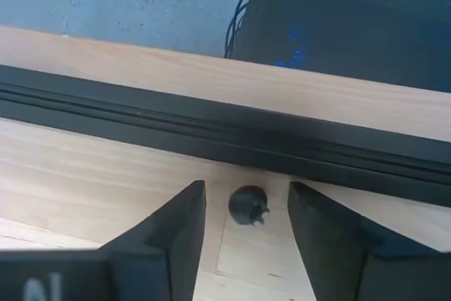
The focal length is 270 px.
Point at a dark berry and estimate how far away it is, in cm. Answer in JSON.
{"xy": [249, 205], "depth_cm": 9.0}
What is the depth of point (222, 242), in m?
0.102
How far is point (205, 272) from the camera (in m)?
0.104
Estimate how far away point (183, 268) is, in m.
0.067
